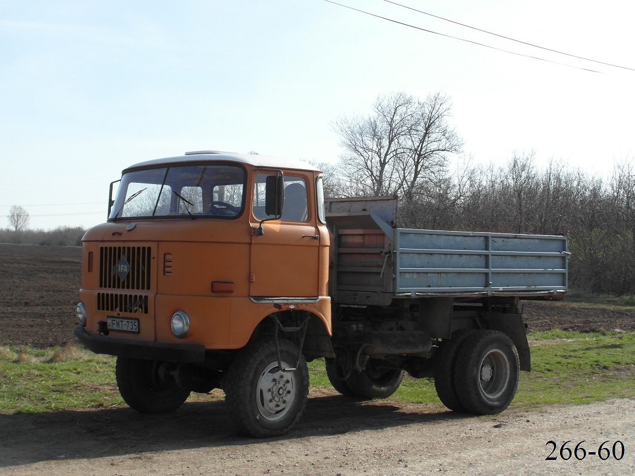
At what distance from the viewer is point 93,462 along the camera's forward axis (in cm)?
565

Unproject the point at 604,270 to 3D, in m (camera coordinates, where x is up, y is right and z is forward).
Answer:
(-1.45, 12.91, 30.71)

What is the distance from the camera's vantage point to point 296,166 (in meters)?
7.18

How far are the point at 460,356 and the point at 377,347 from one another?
4.37ft

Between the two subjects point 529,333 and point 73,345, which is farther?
point 529,333

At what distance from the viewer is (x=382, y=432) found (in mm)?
7191

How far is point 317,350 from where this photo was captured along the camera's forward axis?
23.9ft

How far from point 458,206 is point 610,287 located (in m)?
7.77

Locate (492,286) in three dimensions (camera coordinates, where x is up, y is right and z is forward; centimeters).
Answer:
(-62, 223, 869)

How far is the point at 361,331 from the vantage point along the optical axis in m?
8.09

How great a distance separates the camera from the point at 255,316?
6.48 metres

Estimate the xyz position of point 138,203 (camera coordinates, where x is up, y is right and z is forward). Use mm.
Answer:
(363, -1884, 7165)

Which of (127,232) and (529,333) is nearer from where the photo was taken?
(127,232)

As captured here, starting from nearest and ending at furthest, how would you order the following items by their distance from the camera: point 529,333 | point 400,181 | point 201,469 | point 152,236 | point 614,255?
point 201,469, point 152,236, point 529,333, point 614,255, point 400,181

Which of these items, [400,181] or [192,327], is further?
[400,181]

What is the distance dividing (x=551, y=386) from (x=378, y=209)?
4.60m

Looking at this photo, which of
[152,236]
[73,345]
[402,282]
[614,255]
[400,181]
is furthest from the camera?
[400,181]

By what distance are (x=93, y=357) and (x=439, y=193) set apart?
2107 cm

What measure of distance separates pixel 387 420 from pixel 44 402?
3989 millimetres

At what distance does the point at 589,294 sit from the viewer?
29245mm

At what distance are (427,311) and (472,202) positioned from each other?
22.3m

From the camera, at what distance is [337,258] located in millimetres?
8273

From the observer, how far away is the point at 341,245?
8.37 m
